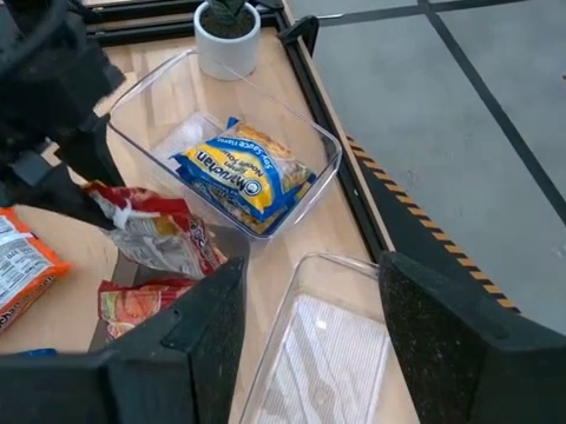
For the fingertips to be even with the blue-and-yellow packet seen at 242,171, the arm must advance 12.5 inches.
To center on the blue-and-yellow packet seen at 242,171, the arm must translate left.
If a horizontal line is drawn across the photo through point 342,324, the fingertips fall above it.
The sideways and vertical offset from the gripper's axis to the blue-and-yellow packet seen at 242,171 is 1.9 inches left and 2.2 inches down.
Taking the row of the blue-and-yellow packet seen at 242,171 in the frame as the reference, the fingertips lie below it.
